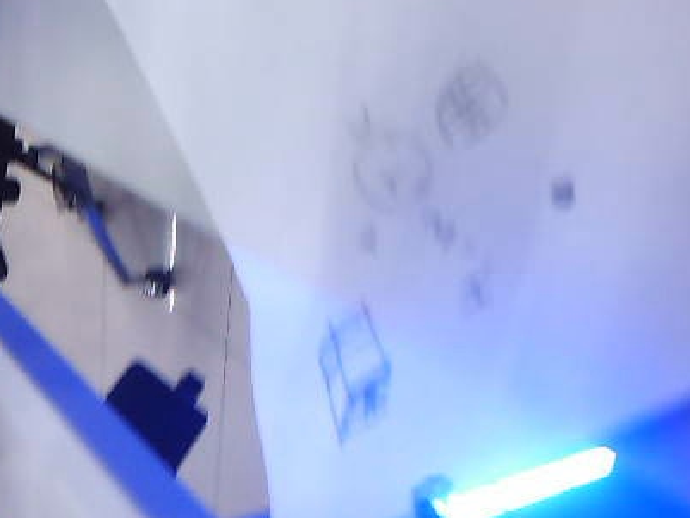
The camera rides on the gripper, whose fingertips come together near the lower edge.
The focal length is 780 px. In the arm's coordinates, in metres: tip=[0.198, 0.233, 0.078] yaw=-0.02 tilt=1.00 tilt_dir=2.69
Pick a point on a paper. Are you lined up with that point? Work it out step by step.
Paper: at (472, 49)
Going straight down, the gripper lands at: (518, 392)
Error right in the picture ≈ -0.013 m
Error up in the picture ≈ 0.056 m
Picture right, in the arm's axes = (cos(yaw), sin(yaw)) = (cos(-0.02), sin(-0.02)) = (1.000, -0.020)
Picture up, in the arm's axes = (-sin(yaw), cos(yaw)) = (0.020, 1.000)
Move = error right * picture right + error up * picture up = -0.013 * (1.000, -0.020) + 0.056 * (0.020, 1.000) = (-0.012, 0.056) m
Goal = tip + move = (0.198, 0.233) + (-0.012, 0.056) = (0.186, 0.289) m
Length of the move = sqrt((-0.012)^2 + 0.056^2) = 0.057 m
Lined up (within 0.02 m)? 0.057 >= 0.02, so no
